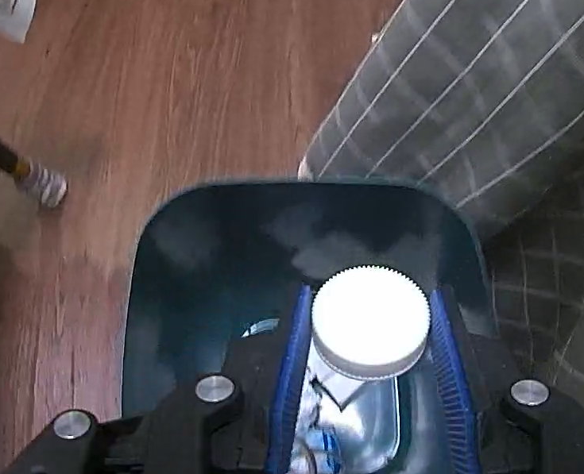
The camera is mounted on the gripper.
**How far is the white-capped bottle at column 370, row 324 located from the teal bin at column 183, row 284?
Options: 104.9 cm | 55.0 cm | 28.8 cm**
28.8 cm

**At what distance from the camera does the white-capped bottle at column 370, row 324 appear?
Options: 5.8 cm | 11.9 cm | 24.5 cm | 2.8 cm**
11.9 cm

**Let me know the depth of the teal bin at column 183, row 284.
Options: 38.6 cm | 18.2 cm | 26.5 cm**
38.6 cm

